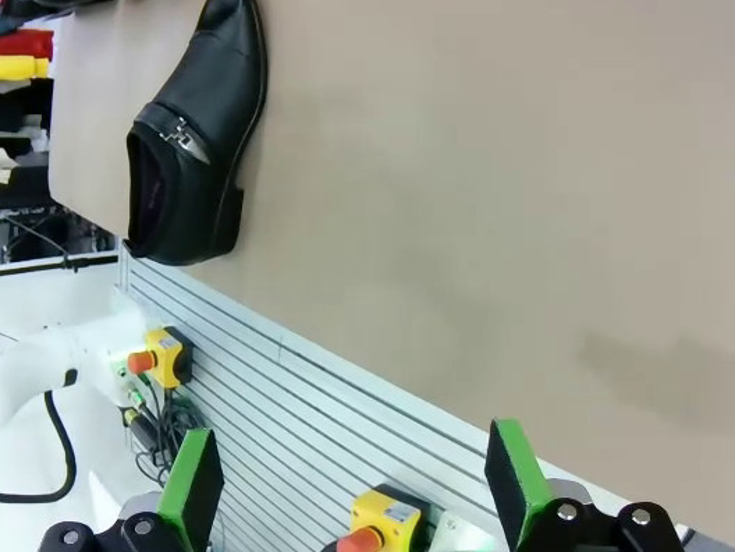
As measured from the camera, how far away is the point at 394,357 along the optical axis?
374mm

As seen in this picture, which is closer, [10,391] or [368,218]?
[368,218]

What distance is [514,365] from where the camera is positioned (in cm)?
31.2

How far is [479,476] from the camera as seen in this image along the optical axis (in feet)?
1.615

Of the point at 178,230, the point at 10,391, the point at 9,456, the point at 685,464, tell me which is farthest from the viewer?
the point at 9,456

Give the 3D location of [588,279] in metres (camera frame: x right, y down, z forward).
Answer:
(0.128, 0.001, 0.276)

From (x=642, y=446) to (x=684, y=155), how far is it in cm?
16.9

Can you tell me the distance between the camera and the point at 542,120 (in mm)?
281

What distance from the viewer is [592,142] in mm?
263

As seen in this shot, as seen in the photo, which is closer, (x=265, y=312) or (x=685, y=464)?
(x=685, y=464)

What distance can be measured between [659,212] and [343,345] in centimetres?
25.7

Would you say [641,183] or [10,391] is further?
[10,391]

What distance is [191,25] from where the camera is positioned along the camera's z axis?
0.492 metres

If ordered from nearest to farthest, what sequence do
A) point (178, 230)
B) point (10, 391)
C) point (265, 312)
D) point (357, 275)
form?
1. point (357, 275)
2. point (178, 230)
3. point (265, 312)
4. point (10, 391)

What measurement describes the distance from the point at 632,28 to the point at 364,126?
20.2 centimetres

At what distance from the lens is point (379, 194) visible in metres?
0.364

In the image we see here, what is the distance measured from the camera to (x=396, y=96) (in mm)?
343

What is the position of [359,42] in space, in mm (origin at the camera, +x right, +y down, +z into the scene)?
(-4, -177, 356)

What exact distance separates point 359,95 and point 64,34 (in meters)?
0.772

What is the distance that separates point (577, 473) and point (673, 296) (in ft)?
0.421

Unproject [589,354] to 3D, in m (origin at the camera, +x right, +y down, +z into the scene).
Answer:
(0.132, 0.046, 0.279)

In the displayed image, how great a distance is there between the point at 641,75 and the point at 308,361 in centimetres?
51.1

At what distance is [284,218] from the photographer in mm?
431
